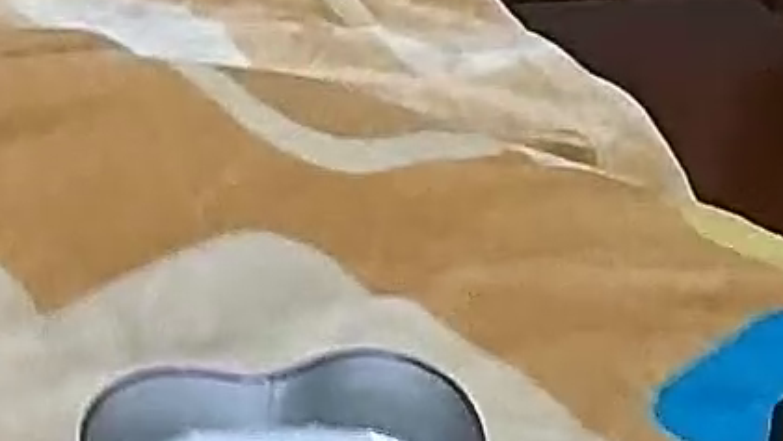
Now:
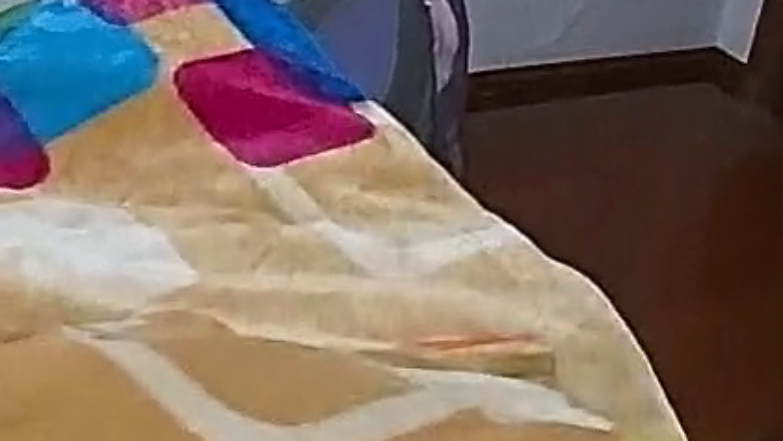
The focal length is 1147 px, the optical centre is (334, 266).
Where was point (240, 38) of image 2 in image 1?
out of view
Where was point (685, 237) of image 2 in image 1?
[719, 137]
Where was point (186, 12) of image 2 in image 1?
out of view
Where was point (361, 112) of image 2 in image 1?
out of view
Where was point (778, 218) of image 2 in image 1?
out of view
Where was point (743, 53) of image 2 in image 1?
out of view
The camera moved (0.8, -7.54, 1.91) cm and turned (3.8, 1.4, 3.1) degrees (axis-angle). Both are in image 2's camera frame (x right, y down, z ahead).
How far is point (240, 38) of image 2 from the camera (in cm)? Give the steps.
Same point in image 1: out of view, so can't triangulate
Depth by eye ≈ 79.1 cm
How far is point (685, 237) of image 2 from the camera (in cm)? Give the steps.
Same point in image 1: (719, 137)
Lens distortion: too large to triangulate
Depth by eye ≈ 179.4 cm
